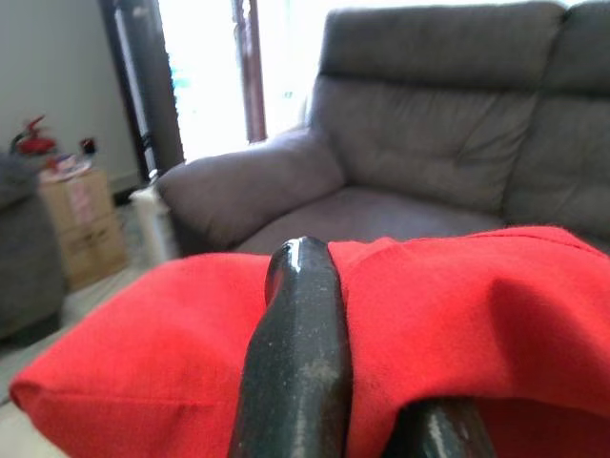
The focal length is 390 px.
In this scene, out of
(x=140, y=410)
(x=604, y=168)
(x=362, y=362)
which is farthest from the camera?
(x=604, y=168)

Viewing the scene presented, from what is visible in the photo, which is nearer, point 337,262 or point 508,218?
point 337,262

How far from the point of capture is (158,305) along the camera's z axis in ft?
0.312

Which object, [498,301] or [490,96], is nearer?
[498,301]

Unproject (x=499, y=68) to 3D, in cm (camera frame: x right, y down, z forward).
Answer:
(47.0, -37.9, 91.9)

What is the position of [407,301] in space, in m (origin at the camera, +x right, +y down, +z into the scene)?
(0.016, 0.011, 0.059)

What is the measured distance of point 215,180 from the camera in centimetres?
89.0

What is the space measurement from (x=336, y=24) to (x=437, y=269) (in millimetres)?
1254

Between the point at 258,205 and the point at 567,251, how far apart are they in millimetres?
856

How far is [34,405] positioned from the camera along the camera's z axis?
0.082m

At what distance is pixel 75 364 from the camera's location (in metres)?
0.083

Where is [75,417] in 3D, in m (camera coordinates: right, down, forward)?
(-0.047, 0.039, 0.079)

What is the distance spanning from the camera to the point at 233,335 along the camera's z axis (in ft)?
0.294

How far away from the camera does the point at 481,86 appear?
0.957 metres

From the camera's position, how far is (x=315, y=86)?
4.116 ft

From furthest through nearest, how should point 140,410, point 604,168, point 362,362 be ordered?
point 604,168, point 140,410, point 362,362

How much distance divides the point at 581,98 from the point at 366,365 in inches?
41.53

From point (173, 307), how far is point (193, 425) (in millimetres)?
28

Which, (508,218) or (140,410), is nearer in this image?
(140,410)

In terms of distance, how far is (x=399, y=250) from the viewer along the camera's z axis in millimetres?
71

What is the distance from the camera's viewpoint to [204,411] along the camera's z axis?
78mm

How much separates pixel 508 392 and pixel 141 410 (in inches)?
2.67

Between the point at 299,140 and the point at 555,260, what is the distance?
1.112 metres
